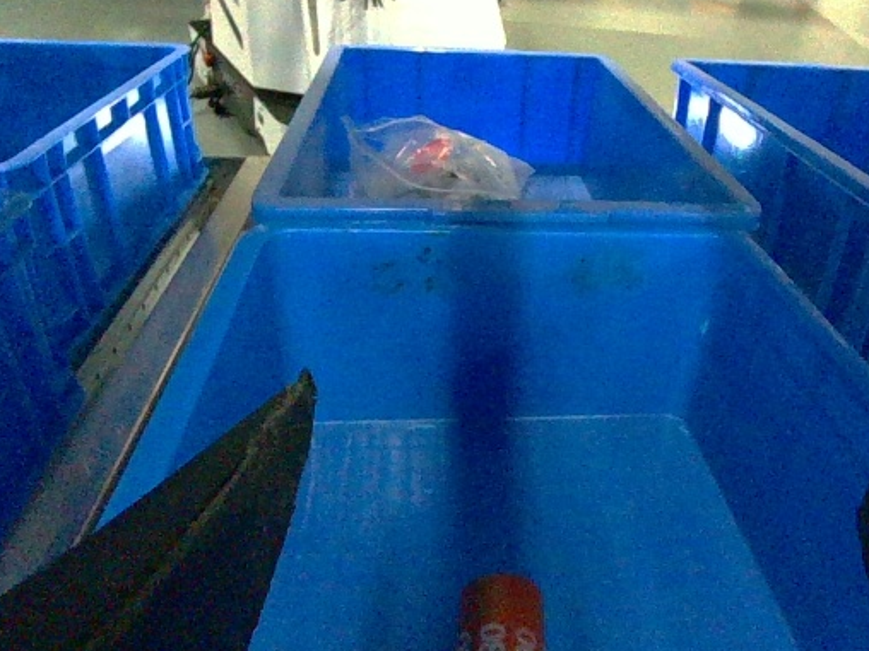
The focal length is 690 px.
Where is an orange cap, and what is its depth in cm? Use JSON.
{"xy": [503, 622], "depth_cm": 32.1}
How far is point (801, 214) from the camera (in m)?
0.61
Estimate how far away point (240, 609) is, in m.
0.08
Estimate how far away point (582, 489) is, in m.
0.46
